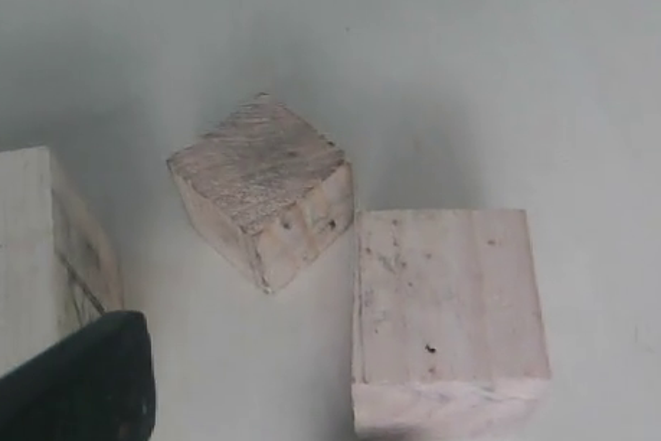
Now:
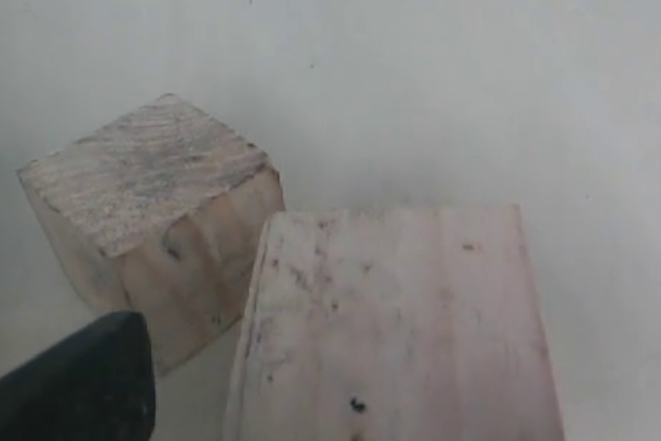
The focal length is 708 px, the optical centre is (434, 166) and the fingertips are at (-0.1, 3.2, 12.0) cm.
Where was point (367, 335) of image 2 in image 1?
[432, 303]
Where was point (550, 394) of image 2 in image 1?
[542, 344]
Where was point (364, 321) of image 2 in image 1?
[429, 294]
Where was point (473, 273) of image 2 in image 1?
[495, 261]
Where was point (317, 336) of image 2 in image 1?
[401, 304]
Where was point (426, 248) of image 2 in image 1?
[465, 242]
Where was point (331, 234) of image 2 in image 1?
[402, 230]
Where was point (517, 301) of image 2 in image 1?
[523, 282]
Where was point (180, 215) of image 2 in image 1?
[291, 202]
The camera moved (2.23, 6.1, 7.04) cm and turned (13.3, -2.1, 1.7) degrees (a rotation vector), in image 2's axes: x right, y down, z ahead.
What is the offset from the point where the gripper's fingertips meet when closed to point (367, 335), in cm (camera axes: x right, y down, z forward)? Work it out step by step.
Match in image 1: (432, 303)
Lens distortion: small
Without the rotation = (432, 303) rotated by (-13.3, 2.1, -1.7) degrees = (466, 485)
Parallax in y = 485 - 335 = 150 px
Pixels from centre = 485 - 166 = 319 px
Depth = (focal length * move down - pixels from centre * move ahead) / parallax = (708 * 6.1 - 319 * 7.04) / 150 = (4318.8 - 2245.76) / 150 = 2073.04 / 150 = 13.8 cm
Right of the camera = (x - centre x) * depth / focal length = (367 - 434) * 13.8 / 708 = -1.3 cm
Down from the camera = (y - centre y) * depth / focal length = (335 - 166) * 13.8 / 708 = 3.3 cm
Offset = (right, down, depth) - fingertips = (-1.3, 3.3, 13.8) - (-0.1, 3.2, 12.0) = (-1.2, 0.1, 1.8) cm
Would closing now pinch that exact spot? no
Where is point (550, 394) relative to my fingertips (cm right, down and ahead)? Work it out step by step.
Match in image 1: (542, 344)
Lens distortion: small
Without the rotation = (542, 344) rotated by (-13.3, 2.1, -1.7) degrees = (588, 531)
Parallax in y = 531 - 394 = 137 px
Pixels from centre = 531 - 166 = 365 px
Depth = (focal length * move down - pixels from centre * move ahead) / parallax = (708 * 6.1 - 365 * 7.04) / 137 = (4318.8 - 2569.6) / 137 = 1749.2 / 137 = 12.8 cm
Right of the camera = (x - centre x) * depth / focal length = (550 - 434) * 12.8 / 708 = 2.1 cm
Down from the camera = (y - centre y) * depth / focal length = (394 - 166) * 12.8 / 708 = 4.1 cm
Offset = (right, down, depth) - fingertips = (2.1, 4.1, 12.8) - (-0.1, 3.2, 12.0) = (2.2, 0.9, 0.8) cm
Would closing now pinch that exact spot? maybe
